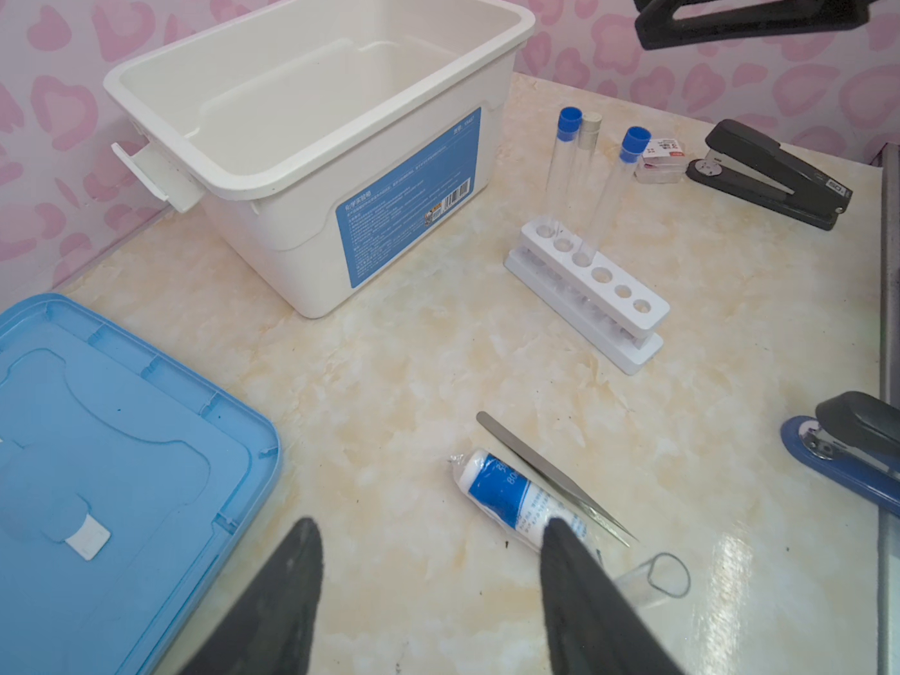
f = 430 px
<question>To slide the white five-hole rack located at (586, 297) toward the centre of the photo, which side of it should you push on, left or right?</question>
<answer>right</answer>
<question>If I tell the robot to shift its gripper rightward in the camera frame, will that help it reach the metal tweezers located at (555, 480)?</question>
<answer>yes</answer>
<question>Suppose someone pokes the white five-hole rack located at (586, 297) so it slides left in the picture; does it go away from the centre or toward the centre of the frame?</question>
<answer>toward the centre</answer>
